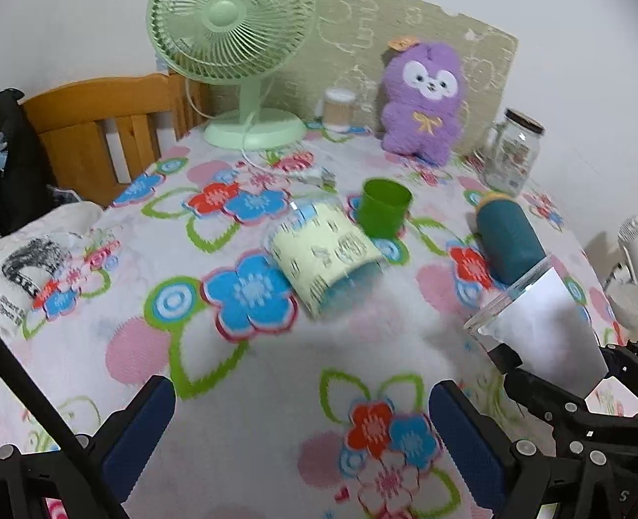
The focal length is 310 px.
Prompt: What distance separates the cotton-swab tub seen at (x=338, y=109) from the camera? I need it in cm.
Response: About 49.2 cm.

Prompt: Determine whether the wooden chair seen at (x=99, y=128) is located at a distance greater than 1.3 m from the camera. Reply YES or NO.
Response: NO.

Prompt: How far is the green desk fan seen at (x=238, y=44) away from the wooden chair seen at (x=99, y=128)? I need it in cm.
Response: About 51.0 cm apart.

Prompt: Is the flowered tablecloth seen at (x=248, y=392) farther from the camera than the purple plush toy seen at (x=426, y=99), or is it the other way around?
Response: The purple plush toy sits farther back.

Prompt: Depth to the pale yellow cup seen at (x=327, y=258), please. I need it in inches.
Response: 7.8 in, roughly.

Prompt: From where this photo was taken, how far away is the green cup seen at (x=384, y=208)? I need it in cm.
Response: Somewhere near 28.3 cm.

